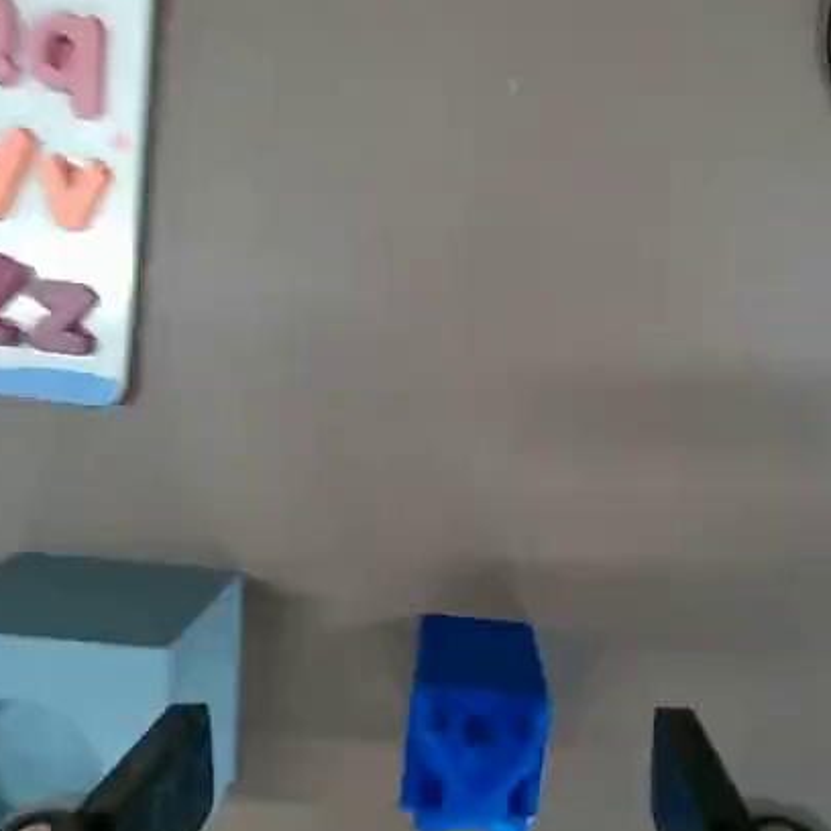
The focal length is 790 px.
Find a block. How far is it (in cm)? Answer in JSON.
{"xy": [481, 707], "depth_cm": 24.8}
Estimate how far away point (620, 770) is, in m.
0.33
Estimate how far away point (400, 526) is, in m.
0.31
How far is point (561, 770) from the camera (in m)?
0.33
